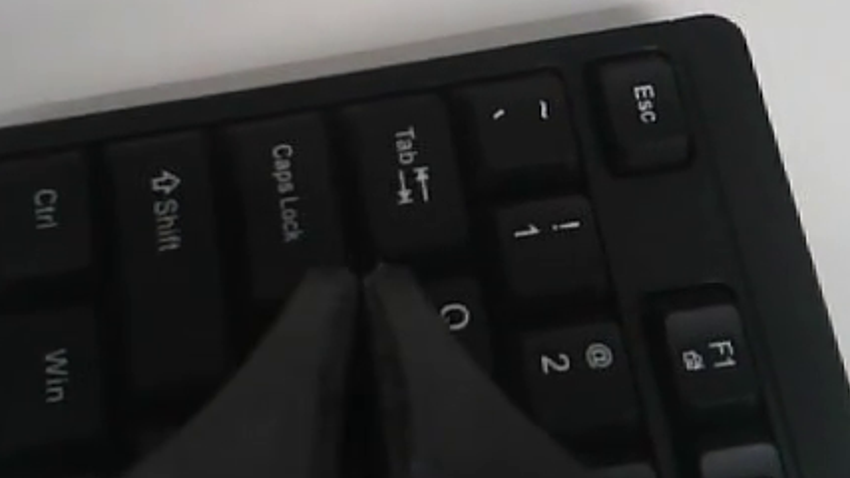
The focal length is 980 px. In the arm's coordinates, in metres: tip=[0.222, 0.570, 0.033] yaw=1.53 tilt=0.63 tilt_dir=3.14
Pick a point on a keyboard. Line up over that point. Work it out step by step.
Keyboard: at (52, 216)
Spot straight below the gripper: (355, 391)
Offset right in the image ≈ -0.047 m
Offset up in the image ≈ 0.025 m
Image right, in the arm's axes = (cos(yaw), sin(yaw)) = (cos(1.53), sin(1.53)) = (0.041, 0.999)
Image up, in the arm's axes = (-sin(yaw), cos(yaw)) = (-0.999, 0.041)
Move = offset right × image right + offset up × image up = -0.047 × (0.041, 0.999) + 0.025 × (-0.999, 0.041) = (-0.027, -0.046) m
Goal = tip + move = (0.222, 0.570) + (-0.027, -0.046) = (0.195, 0.524) m
Distance to move = √((-0.027)² + (-0.046)²) = 0.053 m
Lined up before the move (within 0.02 m)? 0.053 ≥ 0.02, so no
